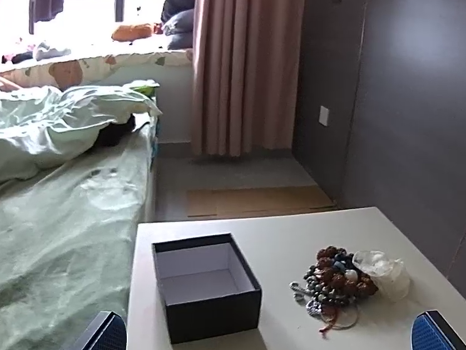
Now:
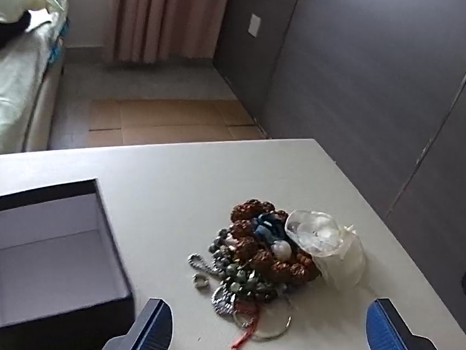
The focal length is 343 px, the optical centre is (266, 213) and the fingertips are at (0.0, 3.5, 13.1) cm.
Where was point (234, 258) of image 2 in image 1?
[320, 282]
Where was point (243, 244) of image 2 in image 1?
[325, 271]
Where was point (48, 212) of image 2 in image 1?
[196, 254]
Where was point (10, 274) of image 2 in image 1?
[171, 290]
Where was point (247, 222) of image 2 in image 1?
[327, 258]
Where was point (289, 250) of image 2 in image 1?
[356, 275]
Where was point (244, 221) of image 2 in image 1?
[325, 258]
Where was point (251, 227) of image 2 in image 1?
[330, 262]
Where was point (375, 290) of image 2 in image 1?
[420, 301]
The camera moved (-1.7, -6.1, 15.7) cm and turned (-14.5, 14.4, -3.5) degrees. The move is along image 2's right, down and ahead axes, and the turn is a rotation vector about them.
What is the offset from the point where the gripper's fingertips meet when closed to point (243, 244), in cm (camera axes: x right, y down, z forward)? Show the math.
Match in image 1: (325, 271)
Lens distortion: small
With the camera's turn undone = (325, 271) rotated by (14.5, -14.4, 3.5) degrees = (237, 184)
Parallax in y = 184 - 244 = -60 px
Pixels from centre = 184 - 213 = -29 px
Depth = (focal length * move down - pixels from centre * move ahead) / parallax = (343 * (-6.1) - (-29) * 15.7) / (-60) = (-2092.3 - (-455.3)) / (-60) = -1637 / (-60) = 27.3 cm
Right of the camera = (x - centre x) * depth / focal length = (243 - 266) * 27.3 / 343 = -1.8 cm
Down from the camera = (y - centre y) * depth / focal length = (244 - 213) * 27.3 / 343 = 2.5 cm
From the fingertips = (right, down, depth) - fingertips = (-1.8, 2.5, 27.3) - (0.0, 3.5, 13.1) = (-1.8, -1.0, 14.2) cm
Between the fingers? no
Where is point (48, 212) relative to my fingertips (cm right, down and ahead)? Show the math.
Match in image 1: (196, 254)
Lens distortion: noticeable, but triangulation still works here
With the camera's turn undone = (196, 254) rotated by (14.5, -14.4, 3.5) degrees = (98, 158)
Parallax in y = 158 - 212 = -54 px
Pixels from centre = 158 - 213 = -55 px
Depth = (focal length * move down - pixels from centre * move ahead) / parallax = (343 * (-6.1) - (-55) * 15.7) / (-54) = (-2092.3 - (-863.5)) / (-54) = -1228.8 / (-54) = 22.8 cm
Right of the camera: about -16.9 cm
Down from the camera: about -0.1 cm
From the fingertips = (right, down, depth) - fingertips = (-16.9, -0.1, 22.8) - (0.0, 3.5, 13.1) = (-16.9, -3.6, 9.7) cm
Between the fingers? no
